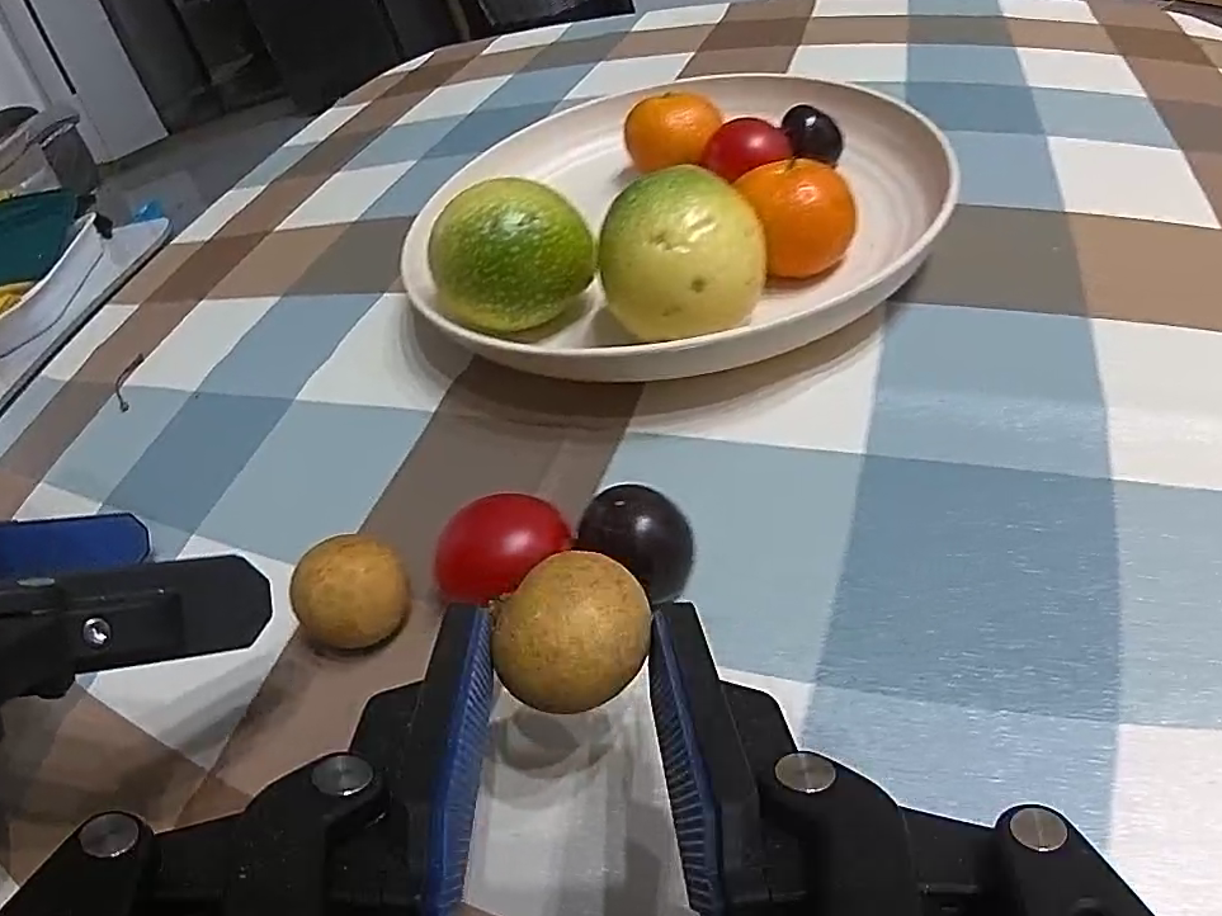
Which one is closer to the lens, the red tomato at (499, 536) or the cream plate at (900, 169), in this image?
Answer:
The red tomato is closest.
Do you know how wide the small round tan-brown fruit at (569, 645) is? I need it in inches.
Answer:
I'd estimate 1.1 inches.
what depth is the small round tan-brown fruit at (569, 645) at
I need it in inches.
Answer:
It's roughly 4.5 inches from the lens.
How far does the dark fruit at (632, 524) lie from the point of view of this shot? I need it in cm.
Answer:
16.3 centimeters or so.
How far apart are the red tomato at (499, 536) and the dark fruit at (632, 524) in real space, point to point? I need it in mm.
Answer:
29 millimeters
